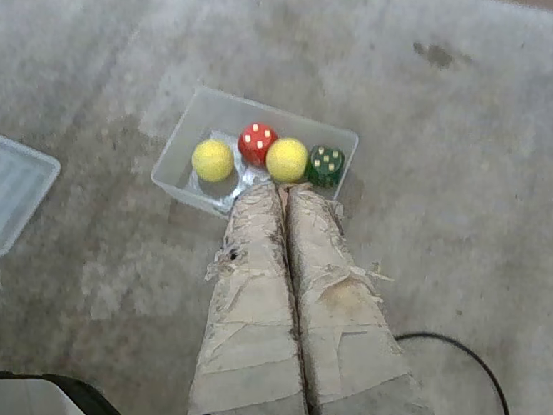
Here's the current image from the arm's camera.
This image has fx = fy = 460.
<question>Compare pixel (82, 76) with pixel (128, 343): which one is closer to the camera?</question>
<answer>pixel (128, 343)</answer>
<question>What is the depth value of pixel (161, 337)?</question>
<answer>65.0 centimeters</answer>
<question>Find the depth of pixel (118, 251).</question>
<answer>70.2 centimeters</answer>
